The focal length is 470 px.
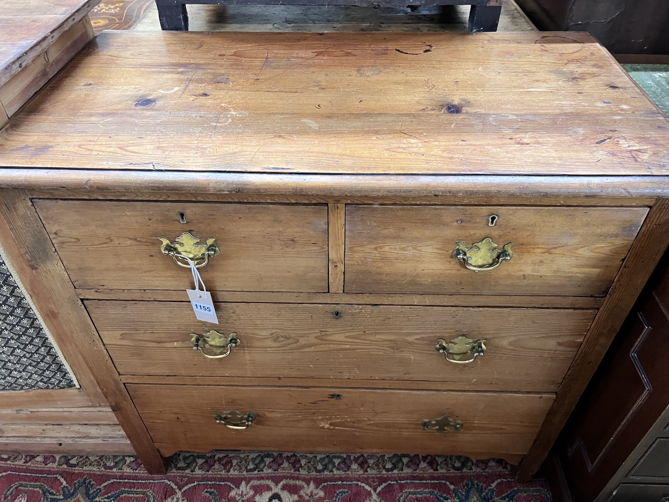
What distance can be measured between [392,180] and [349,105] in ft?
0.69

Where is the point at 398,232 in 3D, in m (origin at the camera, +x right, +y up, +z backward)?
(0.10, 0.03, -0.72)

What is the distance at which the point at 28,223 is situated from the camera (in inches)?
28.9

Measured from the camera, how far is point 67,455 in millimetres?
1277

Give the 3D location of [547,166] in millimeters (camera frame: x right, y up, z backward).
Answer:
(298, 118, -659)

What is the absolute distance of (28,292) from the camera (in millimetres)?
898

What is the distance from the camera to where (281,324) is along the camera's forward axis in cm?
86

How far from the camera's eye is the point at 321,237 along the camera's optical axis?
2.39ft

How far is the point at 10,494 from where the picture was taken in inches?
47.1

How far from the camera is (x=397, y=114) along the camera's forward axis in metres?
0.76

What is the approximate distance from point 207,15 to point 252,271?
70 cm

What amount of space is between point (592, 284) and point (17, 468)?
1.45m

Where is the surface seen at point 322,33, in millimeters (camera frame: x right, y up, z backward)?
(-25, 467, -1013)

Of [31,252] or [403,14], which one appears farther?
[403,14]

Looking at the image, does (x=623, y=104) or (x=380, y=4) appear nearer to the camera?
(x=623, y=104)

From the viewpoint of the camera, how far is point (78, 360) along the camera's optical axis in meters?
1.01

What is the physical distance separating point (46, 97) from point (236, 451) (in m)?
0.97

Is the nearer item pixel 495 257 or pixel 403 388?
pixel 495 257

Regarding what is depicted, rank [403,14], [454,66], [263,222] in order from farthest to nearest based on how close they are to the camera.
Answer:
1. [403,14]
2. [454,66]
3. [263,222]

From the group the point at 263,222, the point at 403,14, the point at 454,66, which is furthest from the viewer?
the point at 403,14

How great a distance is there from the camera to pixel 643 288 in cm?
85

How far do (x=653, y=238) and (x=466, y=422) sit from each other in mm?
551

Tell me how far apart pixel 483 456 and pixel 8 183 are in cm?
111
